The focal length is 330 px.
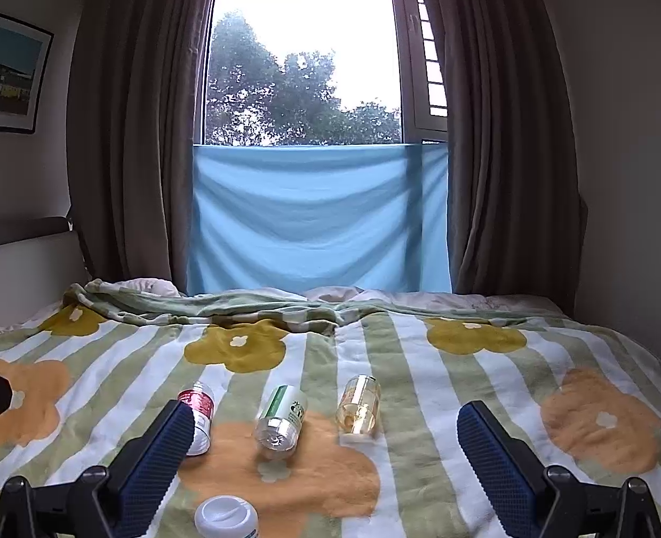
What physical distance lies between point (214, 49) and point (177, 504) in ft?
4.82

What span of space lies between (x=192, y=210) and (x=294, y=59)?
2.374 feet

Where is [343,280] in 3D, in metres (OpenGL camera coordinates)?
(0.049, -0.043, -1.259)

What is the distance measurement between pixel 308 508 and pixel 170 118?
1.25 meters

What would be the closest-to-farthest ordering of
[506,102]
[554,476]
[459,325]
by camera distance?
[554,476] < [459,325] < [506,102]

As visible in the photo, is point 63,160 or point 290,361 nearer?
point 290,361

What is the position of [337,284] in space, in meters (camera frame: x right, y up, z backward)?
(0.027, -0.059, -1.261)

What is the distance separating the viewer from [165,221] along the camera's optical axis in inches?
45.02

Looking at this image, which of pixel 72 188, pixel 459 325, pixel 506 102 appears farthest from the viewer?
pixel 72 188

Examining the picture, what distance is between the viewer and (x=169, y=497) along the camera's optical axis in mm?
270

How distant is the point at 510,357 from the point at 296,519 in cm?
47.3

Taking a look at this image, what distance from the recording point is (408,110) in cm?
112.2

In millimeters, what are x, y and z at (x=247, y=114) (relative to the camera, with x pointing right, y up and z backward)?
(-318, 613, -1162)

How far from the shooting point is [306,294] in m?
1.05

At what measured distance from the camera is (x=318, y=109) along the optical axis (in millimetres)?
1160

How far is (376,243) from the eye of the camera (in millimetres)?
1247

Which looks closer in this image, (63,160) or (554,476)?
(554,476)

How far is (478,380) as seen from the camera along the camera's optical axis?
0.50 metres

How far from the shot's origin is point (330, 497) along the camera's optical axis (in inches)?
11.45

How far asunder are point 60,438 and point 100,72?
1.38m

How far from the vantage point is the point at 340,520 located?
26.0 cm

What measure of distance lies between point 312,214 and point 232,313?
0.56 metres
